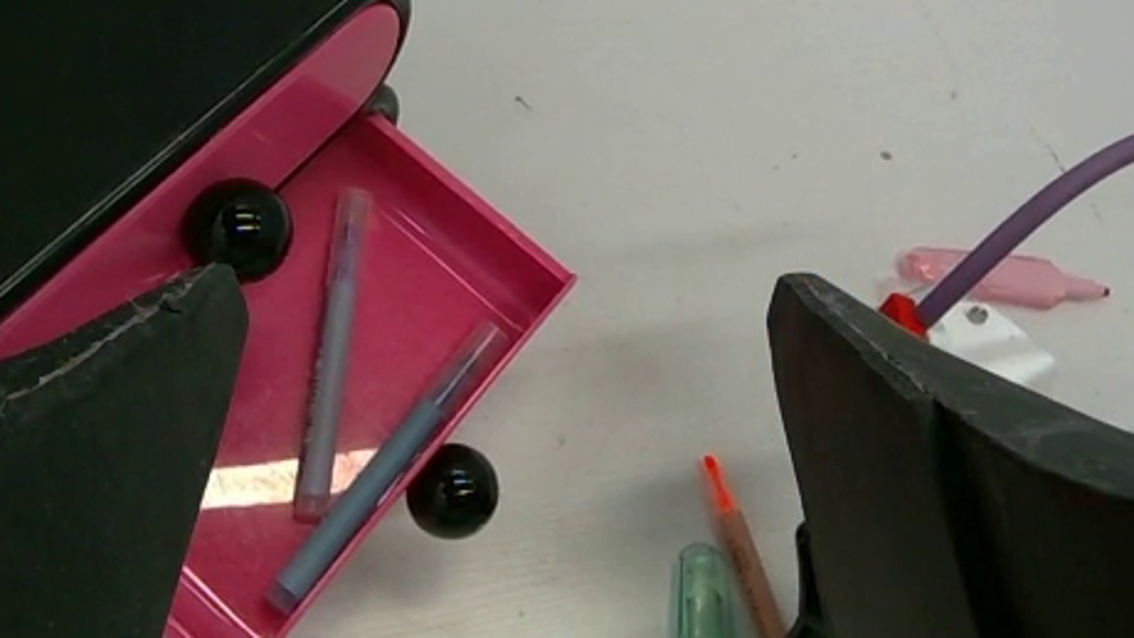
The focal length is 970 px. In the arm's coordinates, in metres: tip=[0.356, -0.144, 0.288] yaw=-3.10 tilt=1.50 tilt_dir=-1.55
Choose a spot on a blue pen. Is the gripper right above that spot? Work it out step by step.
Blue pen: pixel (393, 459)
Where the gripper would land: (371, 630)
Gap right in the image ~ -0.002 m
Gap up in the image ~ 0.037 m
Image right, in the arm's axes = (cos(yaw), sin(yaw)) = (cos(-3.10), sin(-3.10)) = (-0.999, -0.042)
Image up, in the arm's axes = (-sin(yaw), cos(yaw)) = (0.042, -0.999)
Move = gap right * image right + gap up * image up = -0.002 * (-0.999, -0.042) + 0.037 * (0.042, -0.999) = (0.004, -0.037) m
New position = tip + move = (0.356, -0.144) + (0.004, -0.037) = (0.360, -0.181) m
Distance to move = sqrt(0.004**2 + (-0.037)**2) = 0.037 m
Lined up (within 0.02 m)? 0.037 >= 0.02, so no
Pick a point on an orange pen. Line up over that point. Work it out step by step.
Orange pen: pixel (733, 530)
Where the gripper would land: (371, 630)
Gap right in the image ~ 0.147 m
Gap up in the image ~ 0.044 m
Image right, in the arm's axes = (cos(yaw), sin(yaw)) = (cos(-3.10), sin(-3.10)) = (-0.999, -0.042)
Image up, in the arm's axes = (-sin(yaw), cos(yaw)) = (0.042, -0.999)
Move = gap right * image right + gap up * image up = 0.147 * (-0.999, -0.042) + 0.044 * (0.042, -0.999) = (-0.145, -0.050) m
New position = tip + move = (0.356, -0.144) + (-0.145, -0.050) = (0.211, -0.194) m
Distance to move = sqrt((-0.145)**2 + (-0.050)**2) = 0.153 m
Lined up before moving (within 0.02 m)? 0.153 >= 0.02, so no
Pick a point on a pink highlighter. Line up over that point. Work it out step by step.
Pink highlighter: pixel (1024, 279)
Where the gripper would land: (371, 630)
Gap right in the image ~ 0.316 m
Gap up in the image ~ 0.176 m
Image right, in the arm's axes = (cos(yaw), sin(yaw)) = (cos(-3.10), sin(-3.10)) = (-0.999, -0.042)
Image up, in the arm's axes = (-sin(yaw), cos(yaw)) = (0.042, -0.999)
Move = gap right * image right + gap up * image up = 0.316 * (-0.999, -0.042) + 0.176 * (0.042, -0.999) = (-0.308, -0.189) m
New position = tip + move = (0.356, -0.144) + (-0.308, -0.189) = (0.048, -0.333) m
Distance to move = sqrt((-0.308)**2 + (-0.189)**2) = 0.361 m
Lined up before moving (within 0.02 m)? 0.361 >= 0.02, so no
